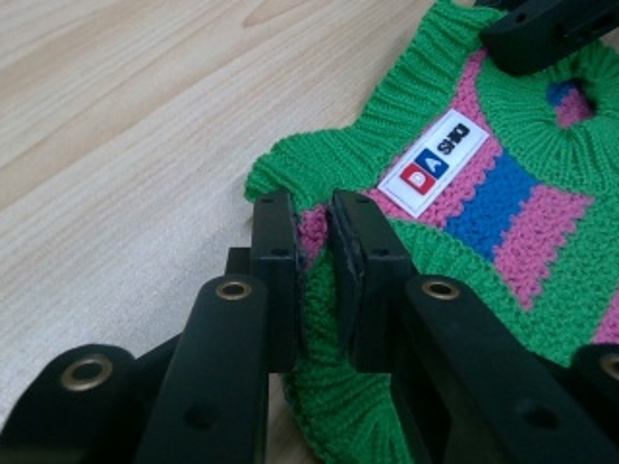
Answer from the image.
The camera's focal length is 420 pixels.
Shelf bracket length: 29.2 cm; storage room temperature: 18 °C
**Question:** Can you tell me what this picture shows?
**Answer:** A black gripper is closing on the edge of a small green, pink and blue knitted garment.

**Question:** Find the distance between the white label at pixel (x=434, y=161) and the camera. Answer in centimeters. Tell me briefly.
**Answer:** About 11.7cm.

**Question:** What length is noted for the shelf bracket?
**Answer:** 29.2 cm

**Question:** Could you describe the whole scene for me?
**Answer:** A colourful knitted piece with ribbed green edging and pink and blue stripes is spread on a light wood-grain surface. Black gripper fingers pinch one part of it in the foreground, and another dark gripper-like piece touches it at the upper right. A small white patch with lettering and red and blue squares is attached to the knit.

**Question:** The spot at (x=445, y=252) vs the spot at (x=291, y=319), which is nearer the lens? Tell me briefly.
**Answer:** The spot at (x=291, y=319) is nearer.

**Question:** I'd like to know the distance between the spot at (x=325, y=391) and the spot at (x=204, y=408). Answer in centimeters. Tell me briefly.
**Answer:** Estimated: 4.2cm.

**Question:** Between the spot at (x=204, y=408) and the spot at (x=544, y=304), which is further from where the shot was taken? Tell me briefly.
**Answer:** The spot at (x=544, y=304).

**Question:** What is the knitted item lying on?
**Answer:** The knitted item is lying on a pale surface with a wood-grain look.

